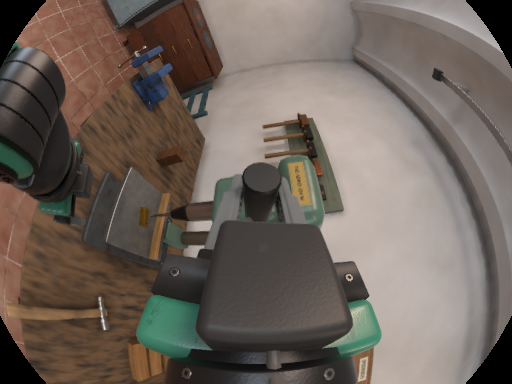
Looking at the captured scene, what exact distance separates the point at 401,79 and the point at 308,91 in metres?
0.91

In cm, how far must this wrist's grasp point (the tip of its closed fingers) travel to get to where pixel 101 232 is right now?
47.0

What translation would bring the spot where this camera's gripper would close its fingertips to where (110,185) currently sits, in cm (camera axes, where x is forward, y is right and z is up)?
(20.9, -43.4, 1.0)

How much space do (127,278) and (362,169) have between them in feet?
3.71

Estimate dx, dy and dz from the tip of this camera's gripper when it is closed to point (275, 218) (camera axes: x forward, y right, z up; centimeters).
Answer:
(9.2, 2.7, -5.0)

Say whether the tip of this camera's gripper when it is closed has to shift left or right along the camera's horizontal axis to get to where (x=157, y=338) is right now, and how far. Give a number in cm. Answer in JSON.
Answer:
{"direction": "left", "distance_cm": 3.2}

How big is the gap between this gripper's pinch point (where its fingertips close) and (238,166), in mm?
830

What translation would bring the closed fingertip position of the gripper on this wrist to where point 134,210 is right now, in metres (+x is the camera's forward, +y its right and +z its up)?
(0.183, -0.307, -0.055)

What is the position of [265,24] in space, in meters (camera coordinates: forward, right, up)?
(1.298, 0.110, 1.933)

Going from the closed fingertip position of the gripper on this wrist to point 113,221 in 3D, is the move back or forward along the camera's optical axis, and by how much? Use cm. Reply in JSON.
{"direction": "forward", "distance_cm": 11.3}

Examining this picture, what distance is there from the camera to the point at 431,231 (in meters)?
0.51

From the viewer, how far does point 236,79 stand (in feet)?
5.71

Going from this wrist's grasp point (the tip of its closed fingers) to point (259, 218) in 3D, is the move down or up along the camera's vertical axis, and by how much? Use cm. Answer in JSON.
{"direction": "down", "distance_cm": 3.3}

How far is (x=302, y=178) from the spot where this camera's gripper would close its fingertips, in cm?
11.3

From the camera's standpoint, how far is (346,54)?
59.73 inches

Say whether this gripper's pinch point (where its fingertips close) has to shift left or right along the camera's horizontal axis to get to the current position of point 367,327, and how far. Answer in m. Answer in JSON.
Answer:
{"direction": "right", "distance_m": 0.033}

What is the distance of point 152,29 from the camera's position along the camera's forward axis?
90.7cm

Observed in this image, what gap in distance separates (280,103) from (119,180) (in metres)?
1.23

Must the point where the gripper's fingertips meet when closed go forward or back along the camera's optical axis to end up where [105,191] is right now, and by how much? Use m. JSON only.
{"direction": "forward", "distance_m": 0.189}

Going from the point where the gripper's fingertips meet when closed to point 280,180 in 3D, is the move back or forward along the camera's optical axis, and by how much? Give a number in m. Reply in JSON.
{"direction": "back", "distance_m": 0.045}
